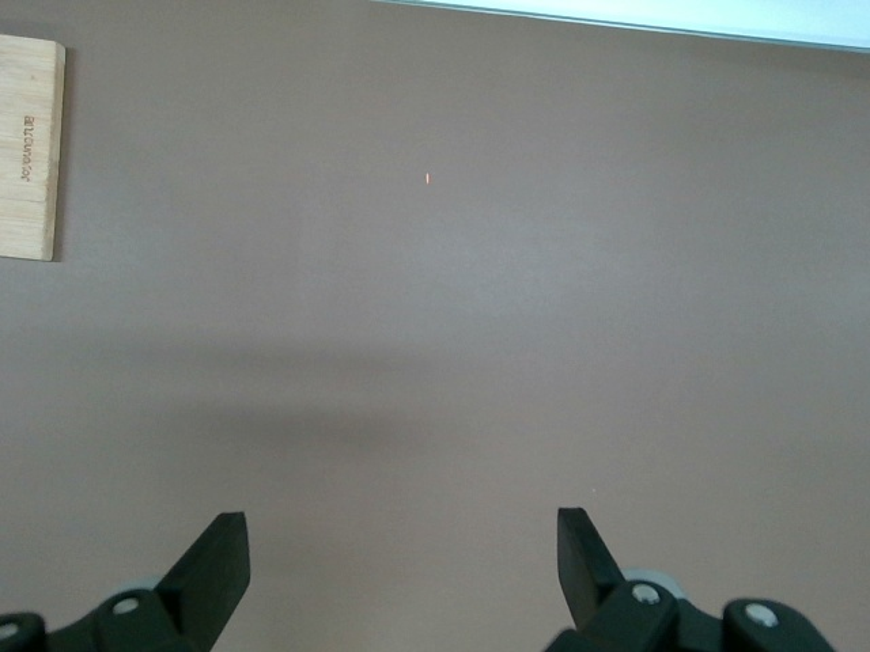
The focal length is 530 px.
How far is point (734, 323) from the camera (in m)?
0.606
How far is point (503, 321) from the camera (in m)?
0.602
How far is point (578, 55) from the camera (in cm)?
59.1
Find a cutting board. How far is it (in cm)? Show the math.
Position in the image: (31, 64)
Edge pixels: (32, 40), (32, 258)
Size in pixels = 258 - 40 = 218 px
True size ≈ 23.6 cm
Distance from the camera = focal length * true size / size in pixels = 530 * 23.6 / 218 = 57.4 cm
